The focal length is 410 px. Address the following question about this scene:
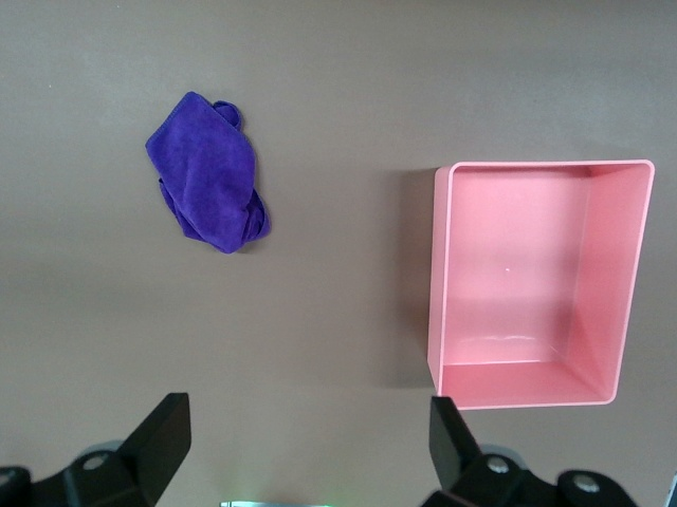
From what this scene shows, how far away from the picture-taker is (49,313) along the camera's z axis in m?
0.595

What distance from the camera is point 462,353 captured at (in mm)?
628

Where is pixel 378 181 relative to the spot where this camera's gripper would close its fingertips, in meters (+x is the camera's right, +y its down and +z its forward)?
(0.061, -0.161, 0.399)

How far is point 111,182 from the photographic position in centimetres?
55.4

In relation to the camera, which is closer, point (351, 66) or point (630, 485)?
point (351, 66)

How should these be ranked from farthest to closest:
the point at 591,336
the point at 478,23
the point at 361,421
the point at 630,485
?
the point at 630,485, the point at 361,421, the point at 591,336, the point at 478,23

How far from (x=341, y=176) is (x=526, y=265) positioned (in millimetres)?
299

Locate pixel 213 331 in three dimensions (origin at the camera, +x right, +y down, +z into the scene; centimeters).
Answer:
(-19.1, 11.4, 61.0)

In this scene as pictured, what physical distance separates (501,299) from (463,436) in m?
0.530

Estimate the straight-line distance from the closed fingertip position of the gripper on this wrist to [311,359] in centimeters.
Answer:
47.4

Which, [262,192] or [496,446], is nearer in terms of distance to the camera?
[262,192]

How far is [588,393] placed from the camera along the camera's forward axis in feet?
1.848

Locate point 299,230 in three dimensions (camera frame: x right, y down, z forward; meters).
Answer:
(-0.058, -0.034, 0.577)

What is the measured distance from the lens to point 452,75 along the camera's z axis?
20.92 inches

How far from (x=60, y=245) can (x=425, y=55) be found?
1.845 feet

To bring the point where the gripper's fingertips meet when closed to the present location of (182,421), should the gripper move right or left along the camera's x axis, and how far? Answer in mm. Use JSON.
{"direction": "left", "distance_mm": 45}

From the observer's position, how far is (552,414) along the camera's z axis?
0.662 m

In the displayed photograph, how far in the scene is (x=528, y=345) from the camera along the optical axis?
62.8 centimetres

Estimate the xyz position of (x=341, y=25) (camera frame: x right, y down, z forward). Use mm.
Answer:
(0, -290, 514)

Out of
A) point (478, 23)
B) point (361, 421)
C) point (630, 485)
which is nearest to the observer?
point (478, 23)

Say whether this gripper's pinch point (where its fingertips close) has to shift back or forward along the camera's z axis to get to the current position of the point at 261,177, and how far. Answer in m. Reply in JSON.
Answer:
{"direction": "forward", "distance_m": 0.395}

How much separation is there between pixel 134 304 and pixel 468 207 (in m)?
0.500

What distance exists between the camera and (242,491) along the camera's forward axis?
0.683m

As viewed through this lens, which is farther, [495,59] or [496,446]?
[496,446]

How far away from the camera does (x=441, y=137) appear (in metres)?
0.550

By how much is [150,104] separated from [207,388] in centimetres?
41.9

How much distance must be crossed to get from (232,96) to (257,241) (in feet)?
0.640
